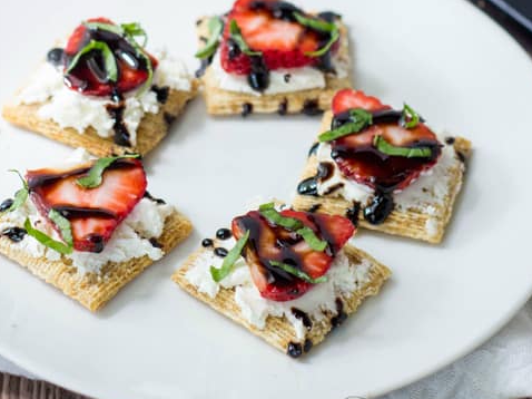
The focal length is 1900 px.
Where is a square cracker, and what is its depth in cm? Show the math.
Pixel: (282, 325)
Endpoints: (184, 290), (380, 290)
Size in pixels = 380 - 184 = 196 px
Actual size ≈ 5.5 cm
Depth = focal length × actual size / size in pixels = 1900 × 5.5 / 196 = 53.3 cm
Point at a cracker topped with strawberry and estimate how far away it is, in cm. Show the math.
Pixel: (284, 275)
Endpoints: (177, 271), (384, 280)
Size in pixels = √((384 - 177)² + (280 - 271)²) = 207 px
Actual size ≈ 5.8 cm
Depth = focal length × actual size / size in pixels = 1900 × 5.8 / 207 = 53.2 cm
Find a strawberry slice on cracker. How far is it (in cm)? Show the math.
Pixel: (289, 247)
Endpoints: (239, 251), (350, 237)
Size in pixels = √((350 - 239)² + (251 - 237)²) = 112 px
Actual size ≈ 3.1 cm
Depth = focal length × actual size / size in pixels = 1900 × 3.1 / 112 = 52.6 cm
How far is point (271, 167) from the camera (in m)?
0.59
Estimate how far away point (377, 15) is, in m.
0.64
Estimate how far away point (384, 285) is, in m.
0.55
